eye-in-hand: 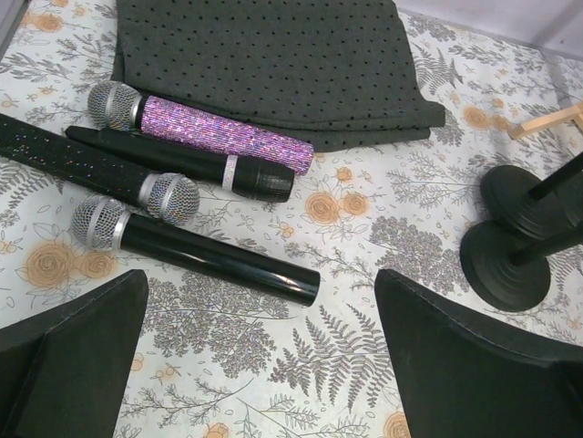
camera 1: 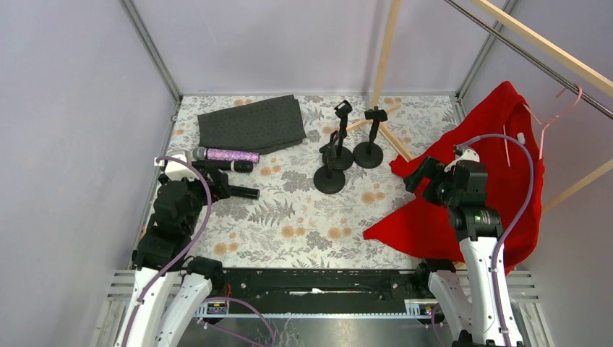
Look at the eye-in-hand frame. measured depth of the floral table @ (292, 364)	37 centimeters
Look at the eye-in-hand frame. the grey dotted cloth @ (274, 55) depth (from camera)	50 centimeters
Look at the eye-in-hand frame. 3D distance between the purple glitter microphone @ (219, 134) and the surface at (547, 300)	42 centimeters
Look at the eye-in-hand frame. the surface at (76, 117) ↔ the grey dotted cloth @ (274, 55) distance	25 centimeters
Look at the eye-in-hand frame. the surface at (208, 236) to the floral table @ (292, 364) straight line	15 centimeters
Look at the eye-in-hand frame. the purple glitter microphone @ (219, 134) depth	40 centimeters
